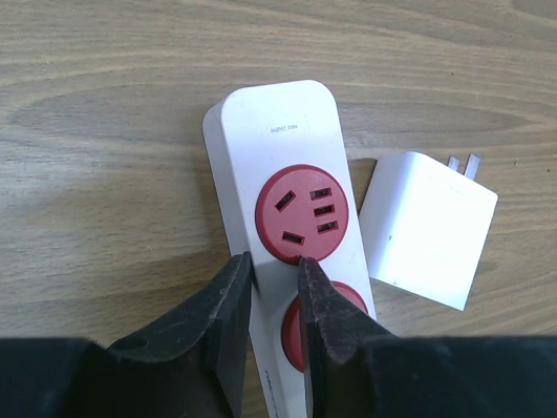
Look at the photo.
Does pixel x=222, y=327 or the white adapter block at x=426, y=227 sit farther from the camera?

The white adapter block at x=426, y=227.

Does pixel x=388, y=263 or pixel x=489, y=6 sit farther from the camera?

Pixel x=489, y=6.

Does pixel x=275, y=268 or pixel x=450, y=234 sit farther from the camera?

Pixel x=450, y=234.

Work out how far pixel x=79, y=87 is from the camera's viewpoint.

14.9 centimetres.

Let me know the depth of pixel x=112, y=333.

15.5 centimetres.

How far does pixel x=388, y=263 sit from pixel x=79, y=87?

13.3 centimetres.

